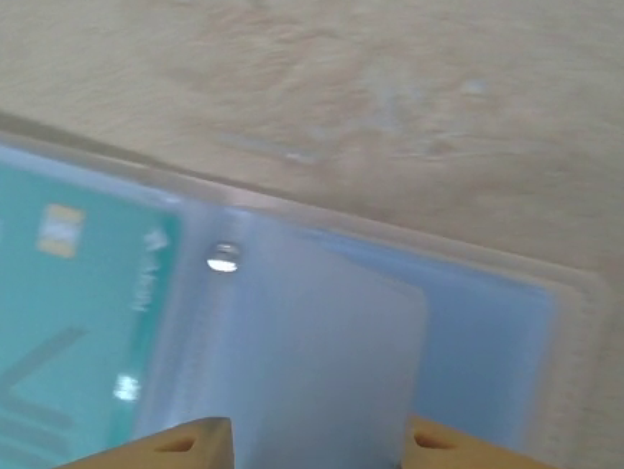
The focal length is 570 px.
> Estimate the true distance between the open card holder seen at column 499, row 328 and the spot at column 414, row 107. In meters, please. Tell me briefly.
~0.050 m
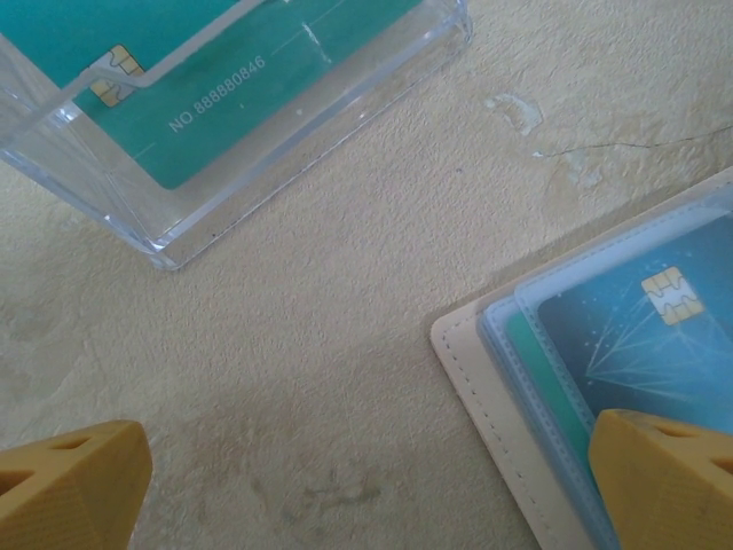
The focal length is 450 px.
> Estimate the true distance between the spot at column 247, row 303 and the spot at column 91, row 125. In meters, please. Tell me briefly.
~0.053 m
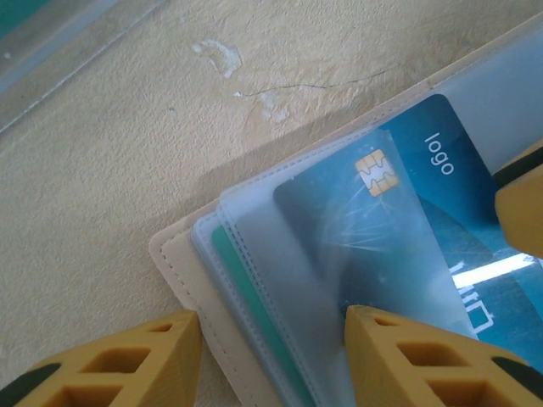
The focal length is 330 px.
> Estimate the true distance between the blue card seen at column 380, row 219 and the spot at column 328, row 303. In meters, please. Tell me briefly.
~0.027 m
